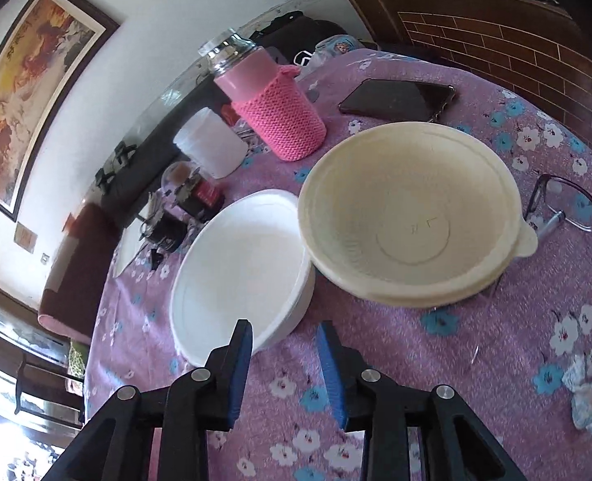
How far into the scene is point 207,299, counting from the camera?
215 millimetres.

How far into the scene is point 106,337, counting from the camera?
397 millimetres.

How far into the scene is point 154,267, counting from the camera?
389 millimetres.

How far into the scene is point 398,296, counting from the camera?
108 millimetres.

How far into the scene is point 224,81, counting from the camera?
232 millimetres.

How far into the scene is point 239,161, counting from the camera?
406 millimetres.

